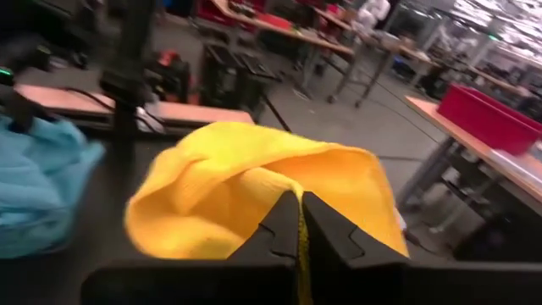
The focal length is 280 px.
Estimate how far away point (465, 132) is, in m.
1.85
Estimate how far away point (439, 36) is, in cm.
501.6
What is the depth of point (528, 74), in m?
4.57
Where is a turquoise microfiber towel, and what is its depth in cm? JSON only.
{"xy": [49, 158], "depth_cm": 38.5}
